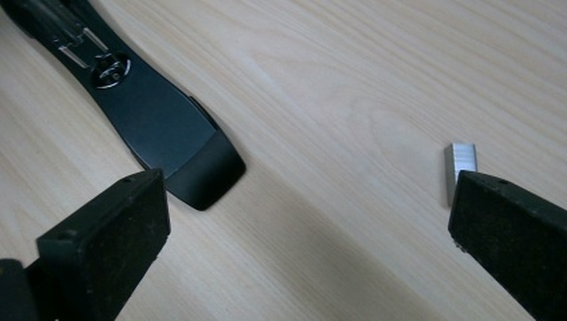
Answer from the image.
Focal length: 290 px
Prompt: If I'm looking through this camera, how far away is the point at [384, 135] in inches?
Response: around 6.9 in

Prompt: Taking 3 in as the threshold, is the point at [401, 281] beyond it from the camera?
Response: yep

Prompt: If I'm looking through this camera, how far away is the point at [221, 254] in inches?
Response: around 6.5 in

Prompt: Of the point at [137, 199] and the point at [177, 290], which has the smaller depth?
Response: the point at [137, 199]

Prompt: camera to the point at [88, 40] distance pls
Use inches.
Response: around 7.5 in

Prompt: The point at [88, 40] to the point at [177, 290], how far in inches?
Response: around 6.6 in

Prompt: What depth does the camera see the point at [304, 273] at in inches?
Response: around 6.2 in

